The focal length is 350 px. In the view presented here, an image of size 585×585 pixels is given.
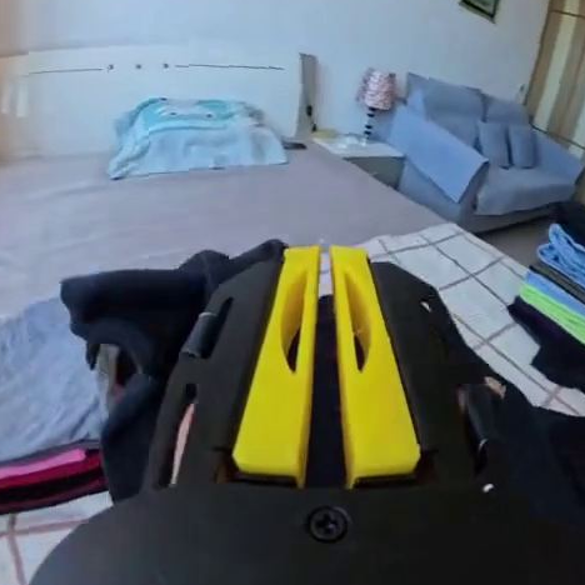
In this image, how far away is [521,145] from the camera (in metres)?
2.341

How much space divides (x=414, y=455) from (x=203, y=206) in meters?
1.045

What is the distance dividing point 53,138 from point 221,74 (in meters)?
0.865

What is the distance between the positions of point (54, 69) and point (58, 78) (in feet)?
0.154

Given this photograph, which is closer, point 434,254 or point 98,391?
point 98,391

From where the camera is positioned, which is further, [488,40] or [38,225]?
[488,40]

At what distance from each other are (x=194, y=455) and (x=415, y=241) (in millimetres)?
988

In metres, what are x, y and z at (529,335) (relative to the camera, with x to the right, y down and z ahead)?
(0.528, 0.109, 0.675)

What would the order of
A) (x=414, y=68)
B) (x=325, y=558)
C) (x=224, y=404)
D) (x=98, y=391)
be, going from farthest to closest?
(x=414, y=68), (x=98, y=391), (x=224, y=404), (x=325, y=558)

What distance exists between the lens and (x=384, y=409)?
0.239 ft

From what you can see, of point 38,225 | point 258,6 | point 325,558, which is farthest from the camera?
point 258,6

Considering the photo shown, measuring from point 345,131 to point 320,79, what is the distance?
38.7 cm

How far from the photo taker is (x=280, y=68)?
1.579 metres

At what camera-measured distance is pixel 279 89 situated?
1.629 meters

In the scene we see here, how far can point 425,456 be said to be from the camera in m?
0.065

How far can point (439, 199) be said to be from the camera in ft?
5.847

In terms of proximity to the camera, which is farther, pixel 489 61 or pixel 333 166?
pixel 489 61

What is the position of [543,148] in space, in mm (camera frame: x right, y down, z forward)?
(2241, -1243, 2446)

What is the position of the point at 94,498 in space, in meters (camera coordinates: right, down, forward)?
(-0.240, 0.253, 0.349)

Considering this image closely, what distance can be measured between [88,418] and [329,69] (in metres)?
2.045

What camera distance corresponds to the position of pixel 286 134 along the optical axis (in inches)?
69.02

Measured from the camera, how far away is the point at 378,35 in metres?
1.734

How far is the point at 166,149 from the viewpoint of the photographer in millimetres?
1229
